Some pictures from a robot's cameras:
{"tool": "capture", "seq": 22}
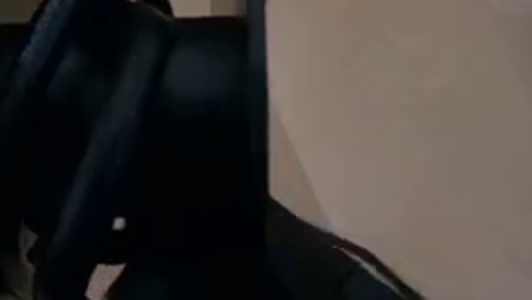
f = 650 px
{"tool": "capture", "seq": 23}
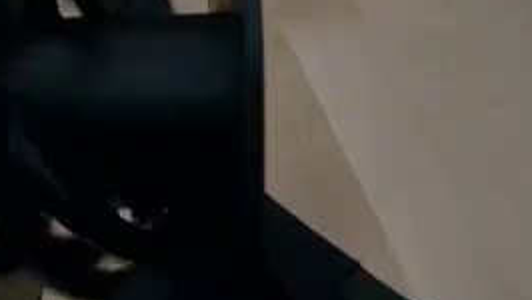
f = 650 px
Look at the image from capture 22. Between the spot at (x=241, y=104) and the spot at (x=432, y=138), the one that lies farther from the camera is the spot at (x=432, y=138).
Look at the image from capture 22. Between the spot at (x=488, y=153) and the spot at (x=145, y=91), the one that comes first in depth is the spot at (x=145, y=91).
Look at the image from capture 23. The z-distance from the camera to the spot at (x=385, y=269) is 30.4 cm.
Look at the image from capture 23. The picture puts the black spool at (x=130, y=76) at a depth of 10.0 cm.
